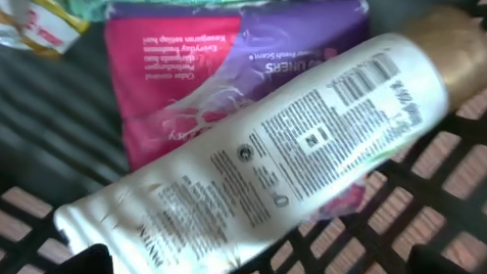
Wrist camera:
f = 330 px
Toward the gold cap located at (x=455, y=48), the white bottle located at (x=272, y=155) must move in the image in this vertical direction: up.
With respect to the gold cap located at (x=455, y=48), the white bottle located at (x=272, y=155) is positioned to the left in the frame.
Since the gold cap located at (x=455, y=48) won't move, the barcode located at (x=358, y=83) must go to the right in the image to meet it.
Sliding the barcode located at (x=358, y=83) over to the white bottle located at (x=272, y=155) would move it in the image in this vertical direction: down.
